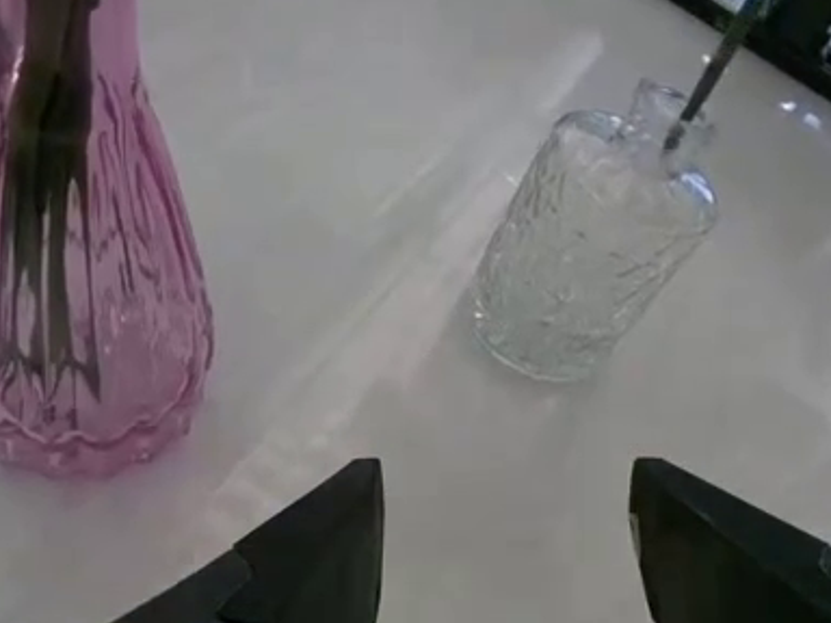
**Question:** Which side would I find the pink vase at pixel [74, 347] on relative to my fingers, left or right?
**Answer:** left

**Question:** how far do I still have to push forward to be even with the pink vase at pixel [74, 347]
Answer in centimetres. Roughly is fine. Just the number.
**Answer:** 7

